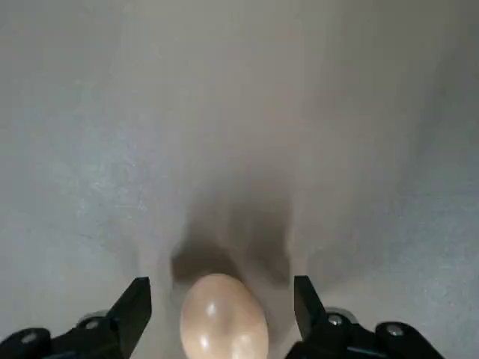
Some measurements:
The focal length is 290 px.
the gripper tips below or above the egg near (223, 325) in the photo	above
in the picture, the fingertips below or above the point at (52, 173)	below
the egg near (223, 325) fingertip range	1.1 inches
